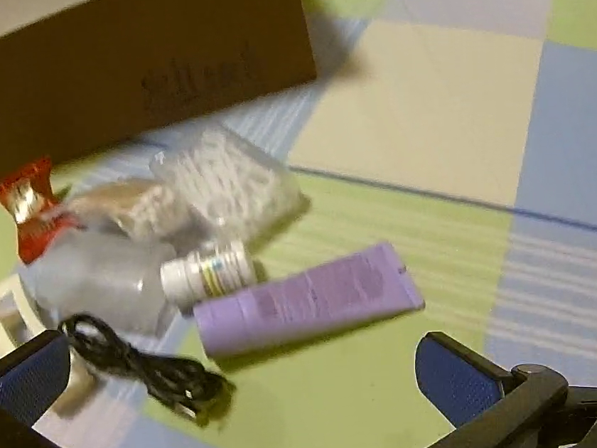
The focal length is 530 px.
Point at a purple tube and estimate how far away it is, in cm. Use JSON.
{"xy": [357, 289], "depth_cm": 26.0}
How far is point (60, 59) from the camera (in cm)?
34.1
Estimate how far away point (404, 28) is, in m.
0.406
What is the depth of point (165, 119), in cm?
39.5
